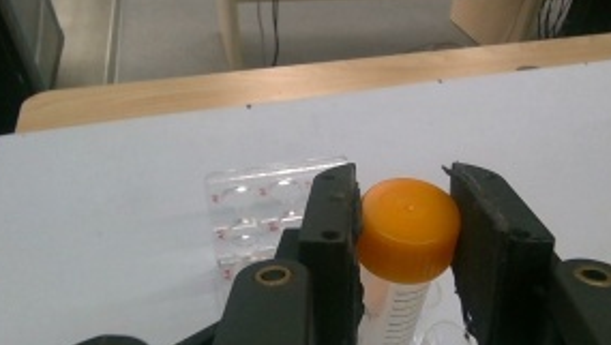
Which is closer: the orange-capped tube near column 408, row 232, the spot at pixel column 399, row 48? Going with the orange-capped tube near column 408, row 232.
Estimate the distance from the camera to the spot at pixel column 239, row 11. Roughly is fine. About 1631 millimetres from the camera.
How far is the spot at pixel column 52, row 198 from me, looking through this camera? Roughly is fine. Close to 343 millimetres.
